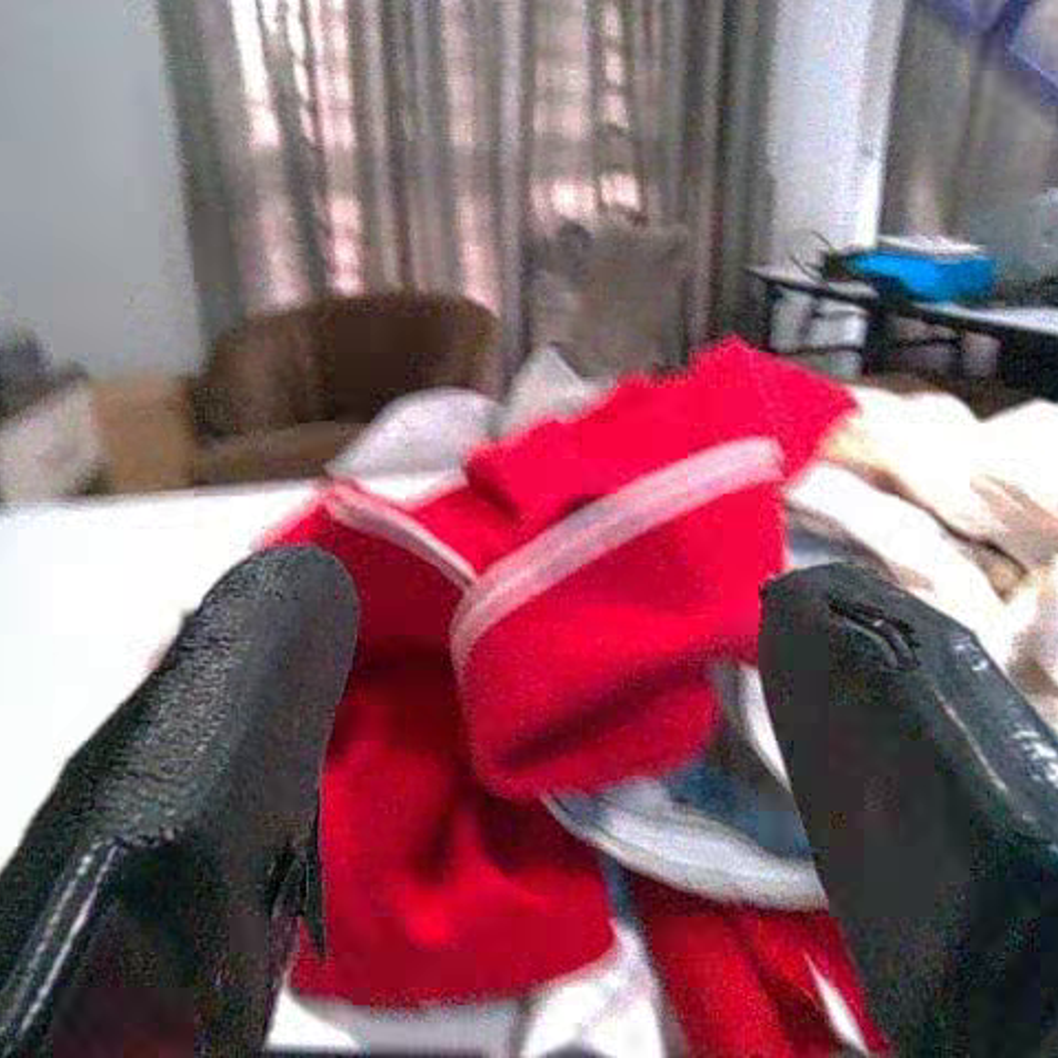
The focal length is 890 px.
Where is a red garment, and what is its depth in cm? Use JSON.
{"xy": [552, 605], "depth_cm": 23.3}
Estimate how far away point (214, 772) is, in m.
0.062
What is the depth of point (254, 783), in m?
0.067
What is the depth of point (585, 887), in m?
0.269
